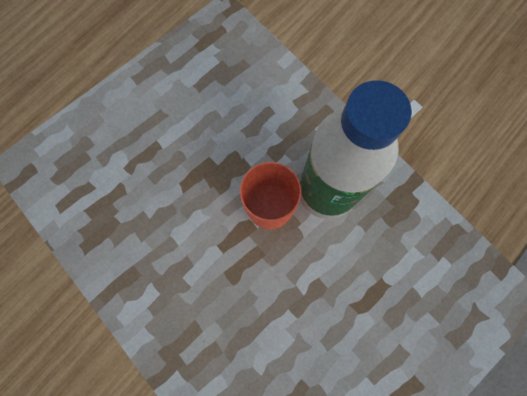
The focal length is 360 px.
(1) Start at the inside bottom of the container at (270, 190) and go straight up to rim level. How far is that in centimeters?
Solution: 4.8 centimeters
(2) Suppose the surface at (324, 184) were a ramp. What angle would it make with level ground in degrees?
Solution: 90°
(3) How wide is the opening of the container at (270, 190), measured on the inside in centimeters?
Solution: 4.1 centimeters
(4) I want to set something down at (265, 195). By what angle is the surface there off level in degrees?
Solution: 0°
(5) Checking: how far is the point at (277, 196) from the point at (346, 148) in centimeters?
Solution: 12.3 centimeters
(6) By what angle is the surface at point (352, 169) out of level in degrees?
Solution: 68°
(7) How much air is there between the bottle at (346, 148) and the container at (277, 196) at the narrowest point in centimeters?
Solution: 0.5 centimeters
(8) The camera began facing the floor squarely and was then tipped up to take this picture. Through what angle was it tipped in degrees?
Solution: 14°
